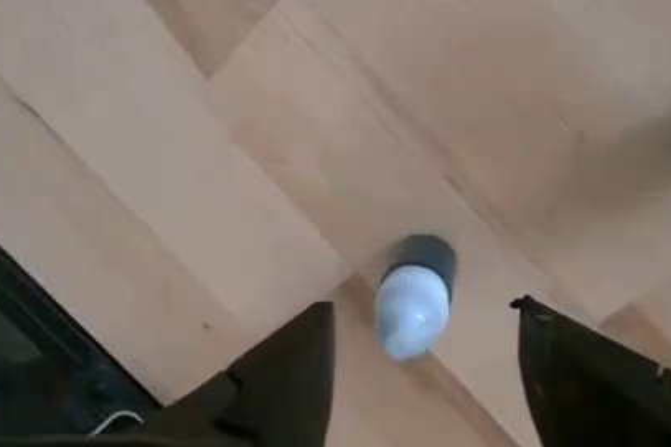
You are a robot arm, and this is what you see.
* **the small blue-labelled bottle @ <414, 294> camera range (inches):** 5
